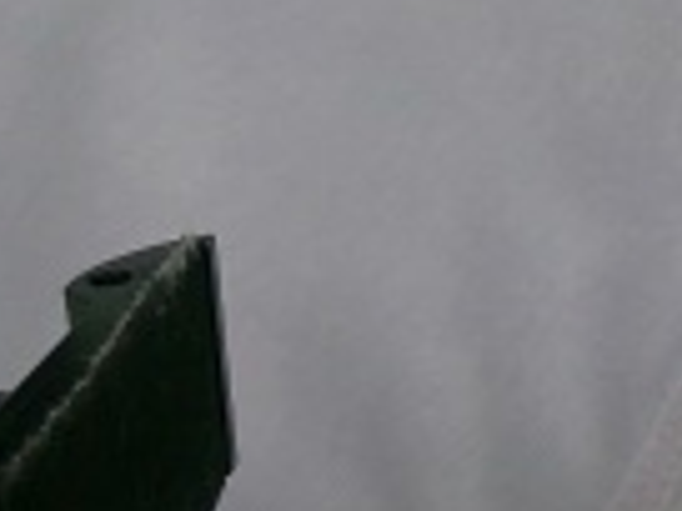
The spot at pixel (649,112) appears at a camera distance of 18.8 cm.
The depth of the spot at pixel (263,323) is 17.6 cm.
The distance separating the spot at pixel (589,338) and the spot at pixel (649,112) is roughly 4.9 cm.
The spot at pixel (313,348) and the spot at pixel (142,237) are 4.0 cm apart.
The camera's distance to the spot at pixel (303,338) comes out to 17.3 cm.
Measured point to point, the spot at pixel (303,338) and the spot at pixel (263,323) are 0.8 cm apart.
